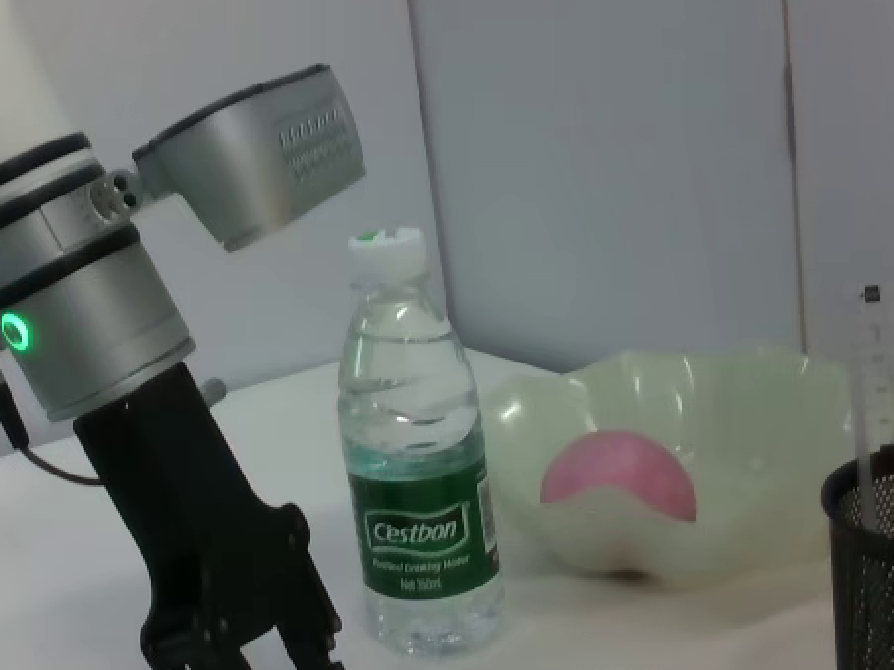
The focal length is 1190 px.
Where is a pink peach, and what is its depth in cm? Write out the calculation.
Position in the image: (619, 476)
Edge pixels: (551, 461), (689, 480)
Apparent span = √((689 − 551)² + (480 − 461)²) = 139 px
Actual span ≈ 6.0 cm
Depth = focal length × actual span ÷ apparent span = 1190 × 6.0 ÷ 139 = 51.4 cm
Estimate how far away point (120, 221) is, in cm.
38.6
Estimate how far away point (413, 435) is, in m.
0.474
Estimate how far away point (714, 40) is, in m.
0.664
